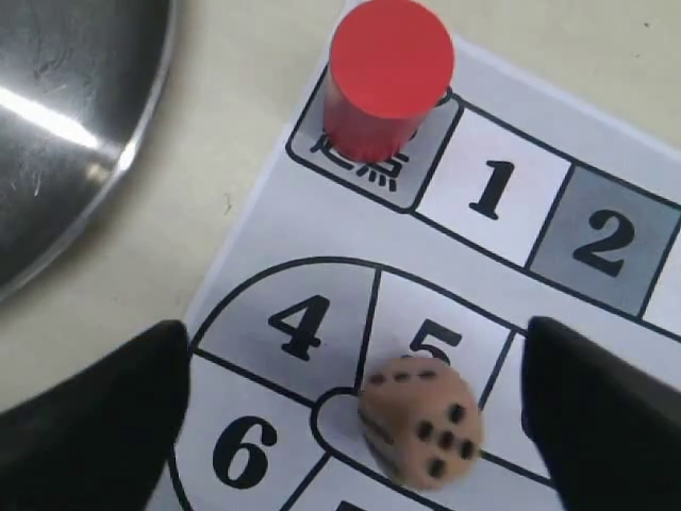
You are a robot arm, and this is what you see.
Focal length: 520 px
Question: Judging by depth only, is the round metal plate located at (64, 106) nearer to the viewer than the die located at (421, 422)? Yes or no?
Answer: No

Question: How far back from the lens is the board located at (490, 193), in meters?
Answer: 0.20

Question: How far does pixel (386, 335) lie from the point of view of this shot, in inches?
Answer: 7

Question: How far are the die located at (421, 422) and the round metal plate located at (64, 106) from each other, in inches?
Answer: 6

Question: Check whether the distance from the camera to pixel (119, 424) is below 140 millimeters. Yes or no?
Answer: Yes

